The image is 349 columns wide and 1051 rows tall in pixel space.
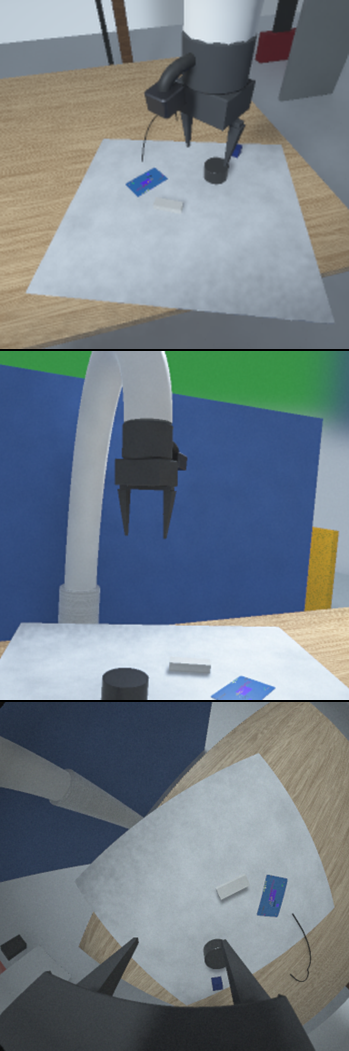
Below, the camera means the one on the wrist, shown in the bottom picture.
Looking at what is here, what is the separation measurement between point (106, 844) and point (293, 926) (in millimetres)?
923

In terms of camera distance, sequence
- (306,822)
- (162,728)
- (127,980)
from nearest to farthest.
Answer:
(306,822)
(127,980)
(162,728)

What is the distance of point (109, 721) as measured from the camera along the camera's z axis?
27.6cm

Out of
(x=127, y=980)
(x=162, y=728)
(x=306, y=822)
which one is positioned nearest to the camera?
(x=306, y=822)

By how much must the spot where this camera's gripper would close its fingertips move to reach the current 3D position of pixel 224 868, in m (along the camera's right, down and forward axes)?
(0.089, -0.062, 0.169)

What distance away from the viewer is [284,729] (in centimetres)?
21.0

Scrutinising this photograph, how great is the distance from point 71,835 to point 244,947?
672 millimetres

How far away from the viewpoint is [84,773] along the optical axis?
0.37 meters

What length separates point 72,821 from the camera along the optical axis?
1.580 ft

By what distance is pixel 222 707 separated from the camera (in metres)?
0.85

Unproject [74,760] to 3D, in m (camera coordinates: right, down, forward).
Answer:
(-0.287, -0.310, 0.305)

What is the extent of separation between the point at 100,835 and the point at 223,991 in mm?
810

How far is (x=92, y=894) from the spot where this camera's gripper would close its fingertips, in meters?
0.27

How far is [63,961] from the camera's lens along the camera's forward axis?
1.42 meters

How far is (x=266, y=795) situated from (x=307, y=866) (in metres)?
0.17

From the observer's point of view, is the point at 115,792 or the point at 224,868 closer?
the point at 224,868

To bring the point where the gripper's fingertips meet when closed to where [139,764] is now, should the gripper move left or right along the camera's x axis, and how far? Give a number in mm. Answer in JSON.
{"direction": "left", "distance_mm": 170}

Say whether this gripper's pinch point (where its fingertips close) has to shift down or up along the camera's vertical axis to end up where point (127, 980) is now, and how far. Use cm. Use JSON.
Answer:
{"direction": "down", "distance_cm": 22.0}

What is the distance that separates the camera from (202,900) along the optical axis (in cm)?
29.4

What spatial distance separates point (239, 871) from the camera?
0.913 feet

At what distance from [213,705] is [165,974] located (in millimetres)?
1918

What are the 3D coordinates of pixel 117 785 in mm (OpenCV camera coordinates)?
(-246, -371, 567)

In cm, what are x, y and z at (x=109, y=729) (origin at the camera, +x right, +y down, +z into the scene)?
(-20.9, -41.7, 30.4)

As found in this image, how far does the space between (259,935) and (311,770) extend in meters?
0.42

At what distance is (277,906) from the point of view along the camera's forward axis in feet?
0.92
